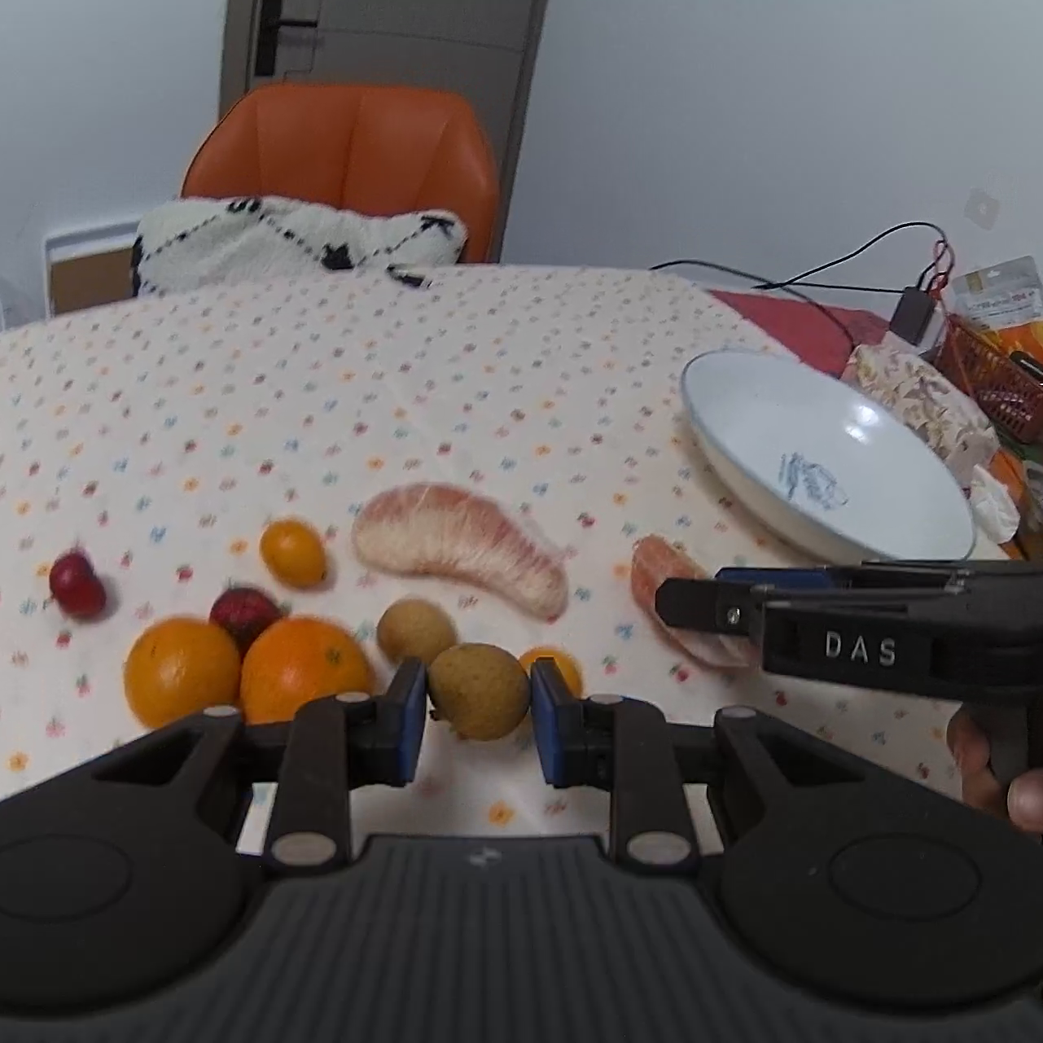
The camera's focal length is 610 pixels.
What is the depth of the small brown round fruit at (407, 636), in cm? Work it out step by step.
Actual size ~ 2.5 cm
Opposite edges: (384, 655), (441, 610)
Size in pixels = sqrt((441 - 384)**2 + (655 - 610)**2) = 73 px
Depth = focal length * actual size / size in pixels = 610 * 2.5 / 73 = 20.9 cm
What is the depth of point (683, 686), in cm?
22.0
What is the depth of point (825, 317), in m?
0.67
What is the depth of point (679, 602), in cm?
20.5
